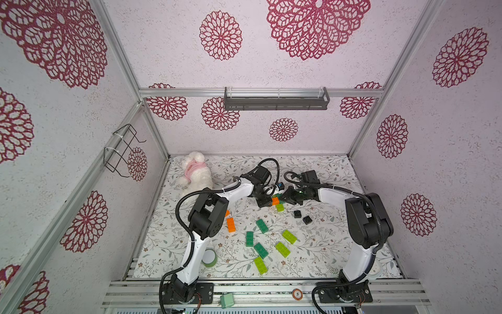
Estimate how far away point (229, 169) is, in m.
1.166
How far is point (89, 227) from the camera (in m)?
0.684
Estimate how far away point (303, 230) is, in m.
0.929
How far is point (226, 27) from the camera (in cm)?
75.5
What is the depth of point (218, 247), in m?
0.872
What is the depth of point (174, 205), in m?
1.016
